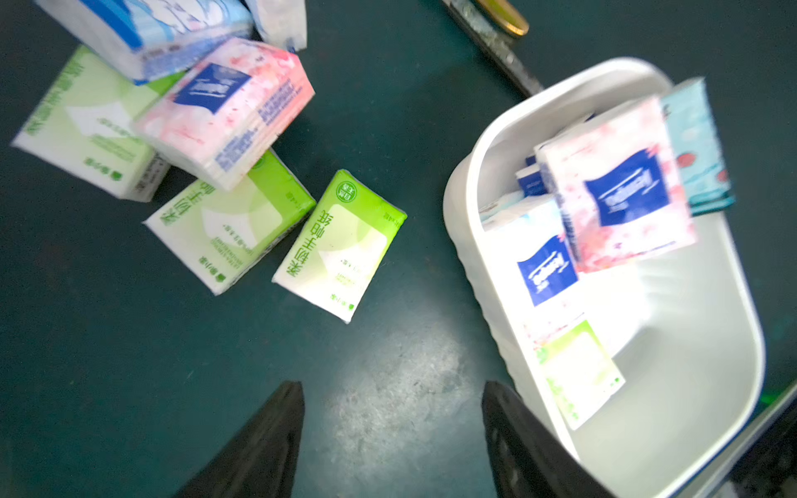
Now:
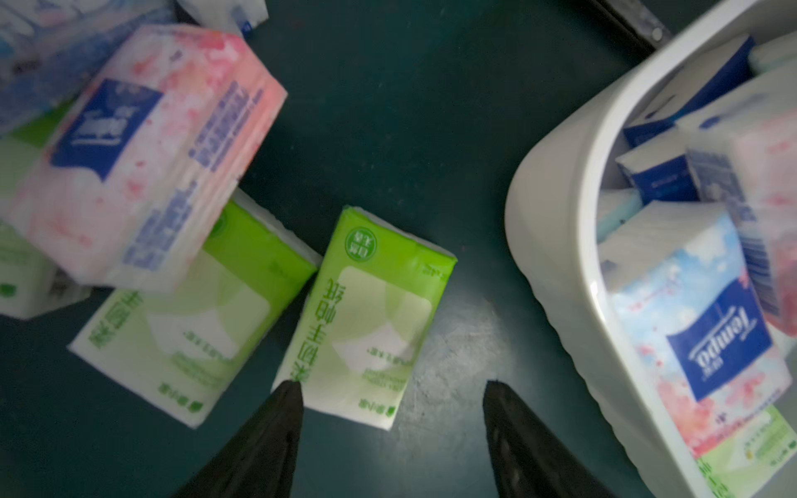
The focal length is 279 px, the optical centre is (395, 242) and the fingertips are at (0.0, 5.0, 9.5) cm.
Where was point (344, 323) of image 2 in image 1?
[328, 239]
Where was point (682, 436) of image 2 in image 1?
[526, 332]
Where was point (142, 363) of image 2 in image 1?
[191, 240]
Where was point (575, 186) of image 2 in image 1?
[469, 167]
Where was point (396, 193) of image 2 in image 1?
[373, 172]
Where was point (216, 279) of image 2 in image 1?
[251, 194]
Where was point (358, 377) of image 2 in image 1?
[332, 277]
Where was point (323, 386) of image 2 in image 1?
[308, 280]
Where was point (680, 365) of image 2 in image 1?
[524, 281]
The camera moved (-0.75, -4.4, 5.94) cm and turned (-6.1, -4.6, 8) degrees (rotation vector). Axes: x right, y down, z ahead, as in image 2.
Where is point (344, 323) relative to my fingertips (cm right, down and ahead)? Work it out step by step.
Match in image 1: (328, 239)
Lens distortion: small
With the camera's turn undone = (328, 239) rotated by (6.1, 4.6, -8) degrees = (349, 217)
Disparity in y = 217 - 323 = -106 px
Pixels from centre = 217 - 242 = -25 px
Depth = (focal length * move down - pixels from centre * move ahead) / disparity = (279 * (-4.4) - (-25) * 5.94) / (-106) = (-1227.6 - (-148.5)) / (-106) = -1079.1 / (-106) = 10.2 cm
Right of the camera: about -1.9 cm
Down from the camera: about 2.8 cm
Offset = (right, down, depth) - fingertips = (-1.9, 2.8, 10.2) - (0.0, 5.0, 9.5) = (-1.9, -2.2, 0.7) cm
Would closing now pinch that exact spot? no
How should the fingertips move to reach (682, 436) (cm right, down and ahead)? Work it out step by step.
Match in image 1: (526, 332)
Lens distortion: small
With the camera's turn undone = (526, 332) rotated by (6.1, 4.6, -8) degrees = (560, 283)
Disparity in y = 283 - 436 = -153 px
Pixels from centre = 283 - 242 = 41 px
Depth = (focal length * move down - pixels from centre * move ahead) / disparity = (279 * (-4.4) - 41 * 5.94) / (-153) = (-1227.6 - 243.54) / (-153) = -1471.14 / (-153) = 9.6 cm
Right of the camera: about 9.9 cm
Down from the camera: about 6.3 cm
Offset = (right, down, depth) - fingertips = (9.9, 6.3, 9.6) - (0.0, 5.0, 9.5) = (9.9, 1.3, 0.1) cm
Would closing now pinch that exact spot? no
